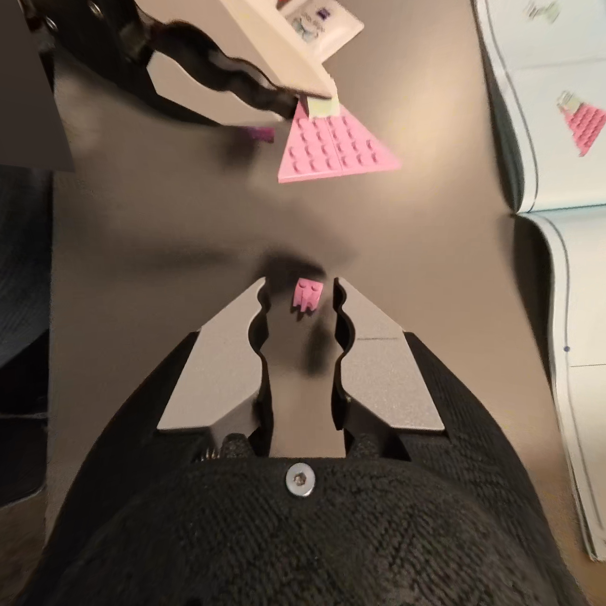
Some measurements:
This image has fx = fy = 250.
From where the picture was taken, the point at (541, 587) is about 1.5 inches away.
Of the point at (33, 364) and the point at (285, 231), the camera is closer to the point at (285, 231).
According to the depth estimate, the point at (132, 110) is 7.6 inches from the camera.
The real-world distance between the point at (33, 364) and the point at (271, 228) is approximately 12.4 inches.
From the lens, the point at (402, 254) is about 6.4 inches away.
